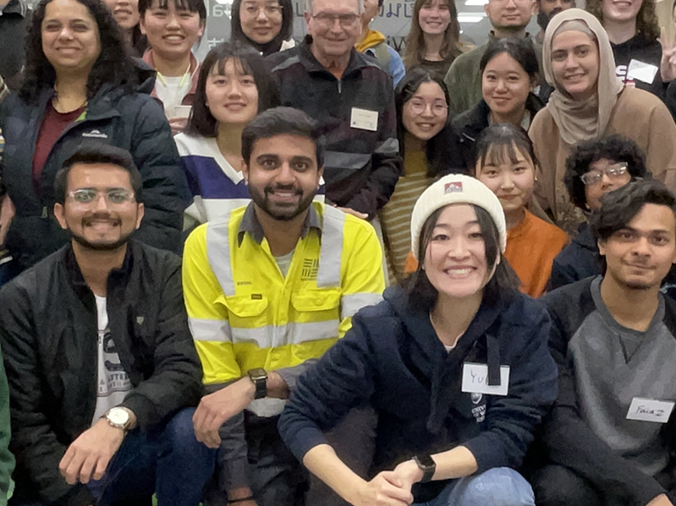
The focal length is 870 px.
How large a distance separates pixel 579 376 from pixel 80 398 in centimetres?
140

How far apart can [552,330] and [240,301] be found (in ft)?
2.93

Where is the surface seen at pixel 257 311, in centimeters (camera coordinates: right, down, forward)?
(-23, 16, 254)

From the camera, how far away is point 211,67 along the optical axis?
9.64ft

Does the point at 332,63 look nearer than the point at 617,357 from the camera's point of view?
No

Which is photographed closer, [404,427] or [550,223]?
[404,427]

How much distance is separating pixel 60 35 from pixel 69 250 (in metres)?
0.72

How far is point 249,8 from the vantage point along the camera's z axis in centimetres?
353

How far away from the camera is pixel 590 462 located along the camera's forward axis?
2233 millimetres

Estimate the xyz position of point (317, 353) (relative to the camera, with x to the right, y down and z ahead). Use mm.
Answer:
(-57, 295, 2613)

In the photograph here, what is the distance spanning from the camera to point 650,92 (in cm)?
312

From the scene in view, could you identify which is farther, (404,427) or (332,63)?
(332,63)

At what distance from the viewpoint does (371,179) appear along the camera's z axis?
3217 millimetres

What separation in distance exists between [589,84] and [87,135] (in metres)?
1.69

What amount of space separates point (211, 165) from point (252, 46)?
75 cm

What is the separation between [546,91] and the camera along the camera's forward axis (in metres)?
3.55

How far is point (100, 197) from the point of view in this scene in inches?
96.3

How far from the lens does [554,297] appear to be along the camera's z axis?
2.45 metres

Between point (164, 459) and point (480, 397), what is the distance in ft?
3.00

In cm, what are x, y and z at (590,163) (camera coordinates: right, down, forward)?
(81, -29, 271)

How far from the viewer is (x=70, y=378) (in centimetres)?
252
